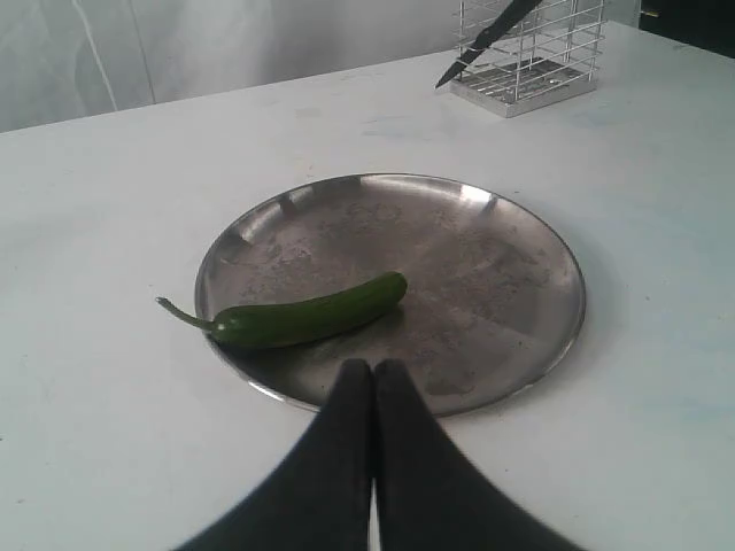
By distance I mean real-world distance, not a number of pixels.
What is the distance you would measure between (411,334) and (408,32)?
2.034 ft

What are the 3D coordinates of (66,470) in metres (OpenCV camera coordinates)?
(-0.147, 0.108, 0.279)

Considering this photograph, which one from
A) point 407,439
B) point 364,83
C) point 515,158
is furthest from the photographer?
point 364,83

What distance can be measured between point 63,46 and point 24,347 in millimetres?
458

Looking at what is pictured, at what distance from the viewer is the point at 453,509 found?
67 mm

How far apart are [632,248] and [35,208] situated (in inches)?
19.28

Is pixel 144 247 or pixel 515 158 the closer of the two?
pixel 144 247

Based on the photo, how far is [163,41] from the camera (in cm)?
71.3

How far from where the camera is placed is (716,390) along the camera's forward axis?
1.031 feet

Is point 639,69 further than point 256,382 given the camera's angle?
Yes

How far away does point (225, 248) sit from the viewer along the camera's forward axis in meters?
0.421

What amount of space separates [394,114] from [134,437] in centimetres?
47.0

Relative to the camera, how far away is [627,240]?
43.7 centimetres

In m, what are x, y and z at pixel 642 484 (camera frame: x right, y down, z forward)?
(0.129, 0.110, 0.268)

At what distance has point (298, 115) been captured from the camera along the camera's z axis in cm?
66.2

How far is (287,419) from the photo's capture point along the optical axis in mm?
302

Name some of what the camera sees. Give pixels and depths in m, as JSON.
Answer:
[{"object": "vegetable", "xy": [311, 318], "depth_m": 0.339}]

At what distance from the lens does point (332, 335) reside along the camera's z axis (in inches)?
13.85
